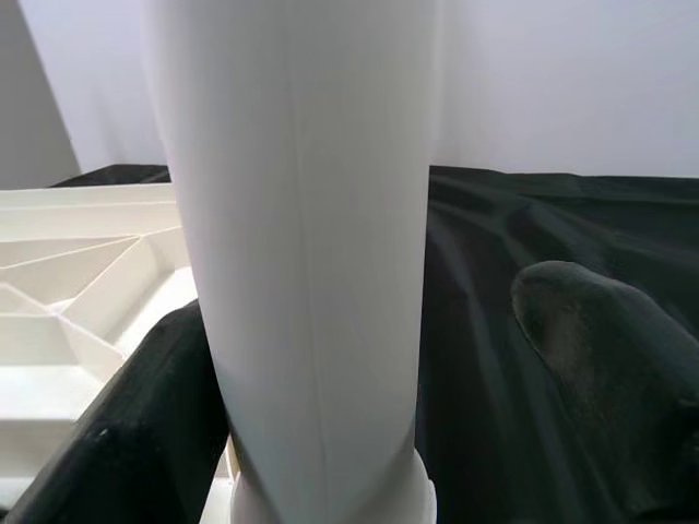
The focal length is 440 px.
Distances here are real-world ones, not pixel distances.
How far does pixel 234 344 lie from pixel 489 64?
1.704ft

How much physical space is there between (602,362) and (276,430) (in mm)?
52

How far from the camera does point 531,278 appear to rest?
9.4 cm

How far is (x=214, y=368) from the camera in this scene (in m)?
0.07

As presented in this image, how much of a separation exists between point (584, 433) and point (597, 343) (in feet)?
0.05

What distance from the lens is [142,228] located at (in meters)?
0.37

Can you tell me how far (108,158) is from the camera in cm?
73.7

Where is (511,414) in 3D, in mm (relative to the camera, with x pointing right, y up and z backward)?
(94, -92, -257)

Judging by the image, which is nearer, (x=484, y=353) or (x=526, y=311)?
(x=526, y=311)

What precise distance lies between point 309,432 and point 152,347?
28 millimetres

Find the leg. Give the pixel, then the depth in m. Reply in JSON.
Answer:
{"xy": [305, 239], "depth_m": 0.053}

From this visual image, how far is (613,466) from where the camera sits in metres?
0.07

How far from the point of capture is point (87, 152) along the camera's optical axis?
2.442ft

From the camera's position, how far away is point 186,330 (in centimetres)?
7.1

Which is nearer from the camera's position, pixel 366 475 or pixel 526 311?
pixel 366 475

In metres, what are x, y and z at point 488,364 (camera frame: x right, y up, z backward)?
(0.093, -0.073, -0.298)

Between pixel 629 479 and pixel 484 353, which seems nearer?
pixel 629 479

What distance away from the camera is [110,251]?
0.35 metres
